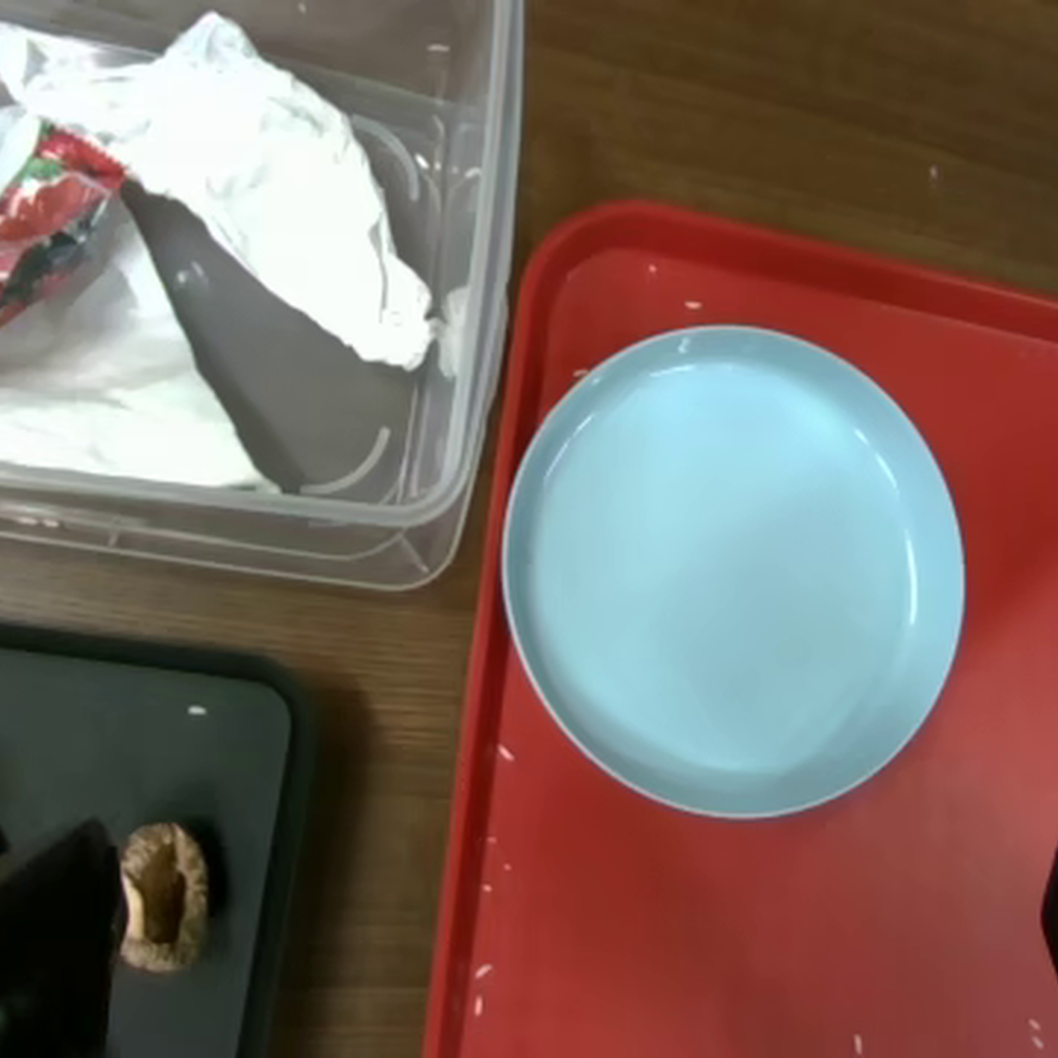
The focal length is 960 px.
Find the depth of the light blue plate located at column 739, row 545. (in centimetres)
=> 37.6
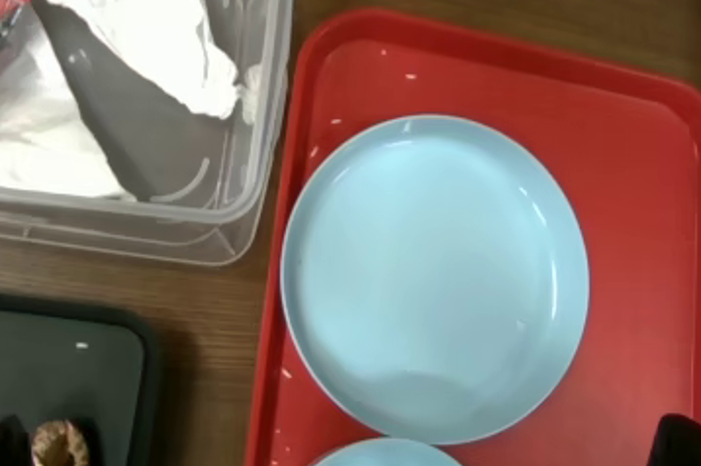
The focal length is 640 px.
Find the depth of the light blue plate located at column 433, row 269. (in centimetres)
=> 37.4
